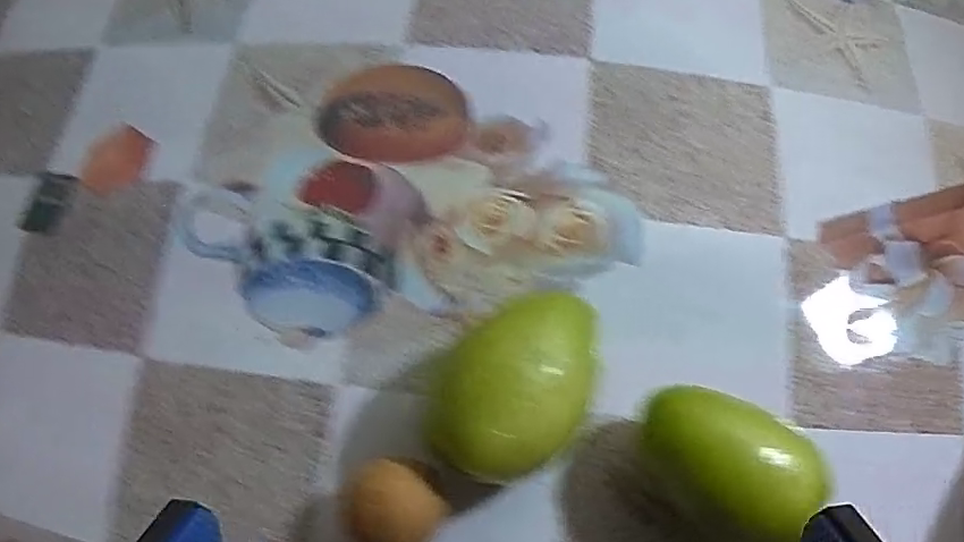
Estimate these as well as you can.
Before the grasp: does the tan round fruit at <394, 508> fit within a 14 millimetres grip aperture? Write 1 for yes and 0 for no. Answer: 0
